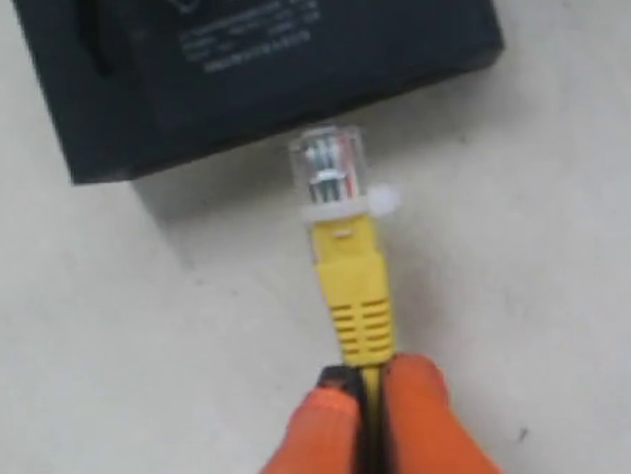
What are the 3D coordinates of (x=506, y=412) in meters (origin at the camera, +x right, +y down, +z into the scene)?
(0.041, 0.038, 0.149)

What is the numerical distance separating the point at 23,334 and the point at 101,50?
0.075 m

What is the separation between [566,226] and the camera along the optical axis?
142mm

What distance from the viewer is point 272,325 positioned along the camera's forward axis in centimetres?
15.7

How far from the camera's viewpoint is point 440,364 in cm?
15.0

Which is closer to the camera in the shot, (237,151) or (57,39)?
(57,39)

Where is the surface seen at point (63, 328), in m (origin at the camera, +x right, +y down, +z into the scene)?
(-0.058, 0.021, 0.167)

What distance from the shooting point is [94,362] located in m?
0.167

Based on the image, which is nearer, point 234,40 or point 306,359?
point 234,40

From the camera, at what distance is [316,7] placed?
0.397 feet

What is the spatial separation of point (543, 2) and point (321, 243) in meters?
0.071

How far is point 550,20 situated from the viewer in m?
0.139

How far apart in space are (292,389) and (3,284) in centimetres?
7.2

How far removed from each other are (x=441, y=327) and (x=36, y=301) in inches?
3.68

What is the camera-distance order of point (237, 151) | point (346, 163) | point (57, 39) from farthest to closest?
point (237, 151) > point (57, 39) > point (346, 163)

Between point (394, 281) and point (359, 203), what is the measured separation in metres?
0.042

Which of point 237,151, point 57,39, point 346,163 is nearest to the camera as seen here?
point 346,163

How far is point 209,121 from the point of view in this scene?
12.9 cm

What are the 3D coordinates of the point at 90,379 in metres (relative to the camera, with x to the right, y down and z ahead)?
(-0.052, 0.033, 0.167)

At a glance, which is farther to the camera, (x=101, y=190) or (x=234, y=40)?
(x=101, y=190)

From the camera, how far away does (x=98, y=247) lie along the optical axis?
0.164 meters

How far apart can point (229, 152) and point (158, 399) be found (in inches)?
2.33

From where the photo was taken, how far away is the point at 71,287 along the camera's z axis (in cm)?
16.6
